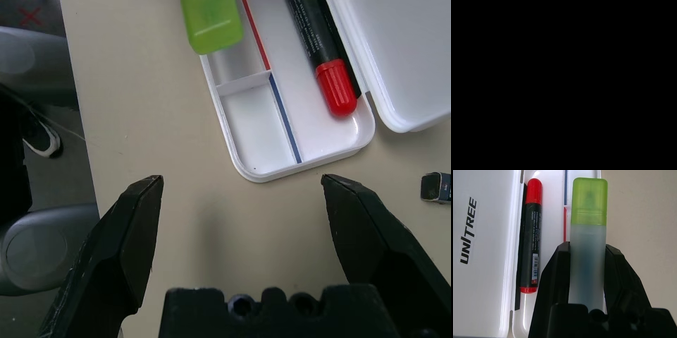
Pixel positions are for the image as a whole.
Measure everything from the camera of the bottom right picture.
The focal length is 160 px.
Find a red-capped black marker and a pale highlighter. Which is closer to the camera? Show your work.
Red-capped black marker: pixel (531, 238), depth ≈ 16.4 cm
Pale highlighter: pixel (588, 238), depth ≈ 10.9 cm
Comparison: 10.9 < 16.4
Closer: pale highlighter
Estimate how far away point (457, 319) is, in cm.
11.4
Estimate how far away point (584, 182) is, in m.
0.11
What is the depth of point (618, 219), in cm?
16.8
